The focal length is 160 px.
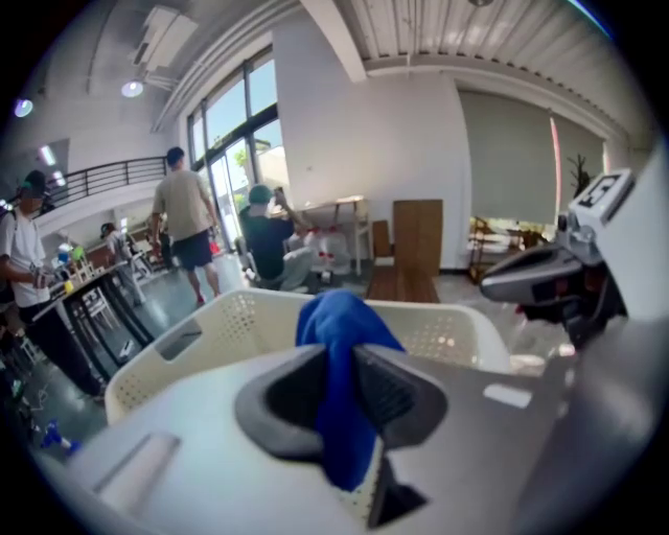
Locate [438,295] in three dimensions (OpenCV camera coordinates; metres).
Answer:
(1.109, 0.290, 1.497)

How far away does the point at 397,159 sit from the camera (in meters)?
1.554

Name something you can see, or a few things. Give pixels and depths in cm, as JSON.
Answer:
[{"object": "towel", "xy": [341, 344], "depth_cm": 9.8}]

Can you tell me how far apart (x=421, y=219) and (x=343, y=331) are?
2015 mm

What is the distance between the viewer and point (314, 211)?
1.865 meters

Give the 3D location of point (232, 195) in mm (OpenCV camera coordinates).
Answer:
(-2228, -1578, 2884)

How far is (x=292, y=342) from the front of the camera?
0.237 m

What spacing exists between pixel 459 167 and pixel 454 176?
4.92 inches

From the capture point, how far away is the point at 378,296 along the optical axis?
1415 millimetres

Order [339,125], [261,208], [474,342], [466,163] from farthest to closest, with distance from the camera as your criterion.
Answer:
[339,125]
[466,163]
[261,208]
[474,342]

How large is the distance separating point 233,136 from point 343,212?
2838 millimetres

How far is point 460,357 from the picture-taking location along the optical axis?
0.116 meters

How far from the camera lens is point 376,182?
1.742m

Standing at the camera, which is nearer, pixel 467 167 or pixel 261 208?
pixel 261 208

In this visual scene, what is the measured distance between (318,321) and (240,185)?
12.101 ft

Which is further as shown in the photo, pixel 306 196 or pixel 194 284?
pixel 306 196

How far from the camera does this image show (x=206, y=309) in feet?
0.645

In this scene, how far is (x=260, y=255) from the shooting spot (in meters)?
1.148
